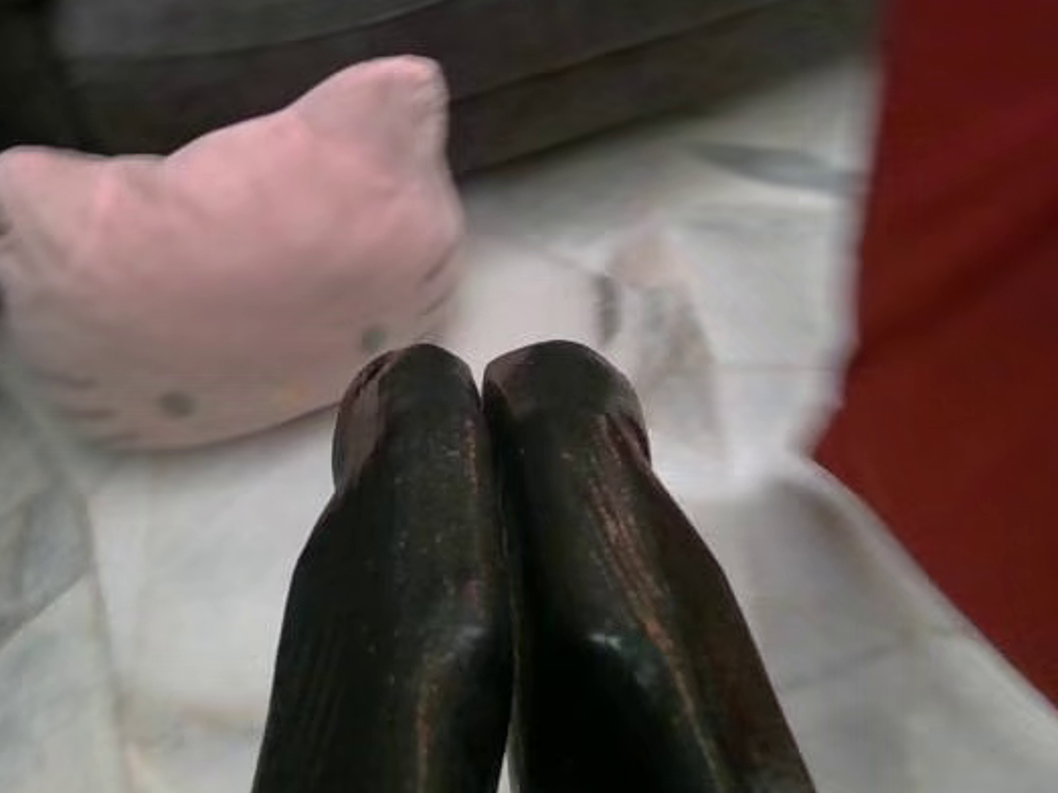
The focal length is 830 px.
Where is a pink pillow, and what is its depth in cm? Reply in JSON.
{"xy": [201, 292], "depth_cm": 66.9}
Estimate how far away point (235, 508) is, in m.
0.826
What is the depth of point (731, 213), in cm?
100.2
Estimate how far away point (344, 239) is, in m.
0.693
